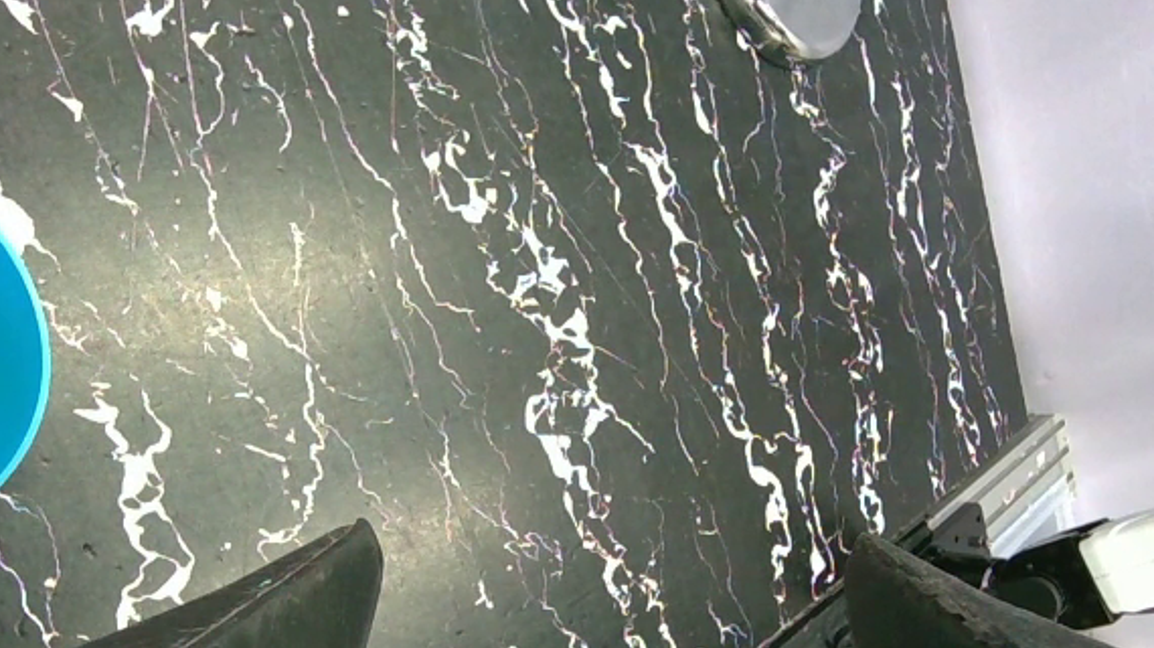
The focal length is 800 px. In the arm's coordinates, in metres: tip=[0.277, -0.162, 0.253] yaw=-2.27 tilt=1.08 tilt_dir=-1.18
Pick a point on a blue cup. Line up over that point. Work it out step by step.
Blue cup: pixel (17, 347)
Spot straight below the gripper: (249, 499)
Gap right in the picture ~ -0.081 m
Gap up in the picture ~ 0.054 m
Picture right, in the arm's axes = (cos(yaw), sin(yaw)) = (cos(-2.27), sin(-2.27)) = (-0.644, -0.765)
Picture up, in the arm's axes = (-sin(yaw), cos(yaw)) = (0.765, -0.644)
Move = gap right * picture right + gap up * picture up = -0.081 * (-0.644, -0.765) + 0.054 * (0.765, -0.644) = (0.093, 0.027) m
Target = tip + move = (0.277, -0.162) + (0.093, 0.027) = (0.370, -0.135) m
Length of the move = sqrt(0.093**2 + 0.027**2) = 0.097 m
Lined up before the move (within 0.02 m)? 0.097 >= 0.02, so no
